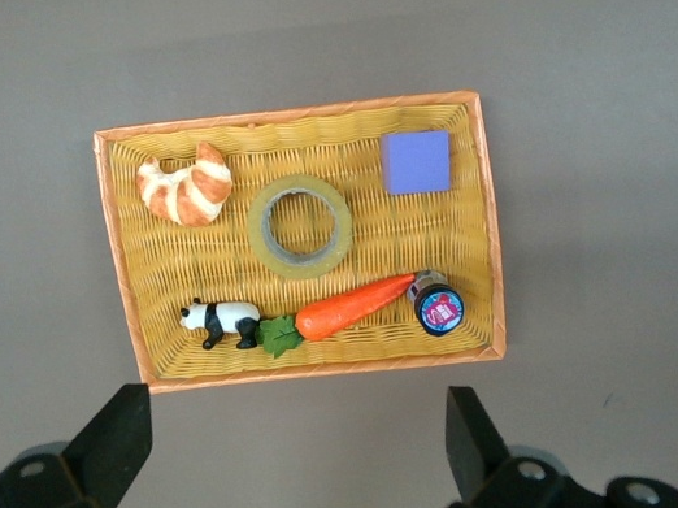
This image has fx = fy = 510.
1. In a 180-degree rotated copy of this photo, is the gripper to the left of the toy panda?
yes
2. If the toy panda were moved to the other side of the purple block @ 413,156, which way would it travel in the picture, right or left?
right
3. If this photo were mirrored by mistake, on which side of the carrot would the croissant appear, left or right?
right
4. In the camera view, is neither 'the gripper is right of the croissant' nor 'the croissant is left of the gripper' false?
yes
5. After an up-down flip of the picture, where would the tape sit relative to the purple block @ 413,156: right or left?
left
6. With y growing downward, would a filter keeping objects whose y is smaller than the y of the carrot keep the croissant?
yes
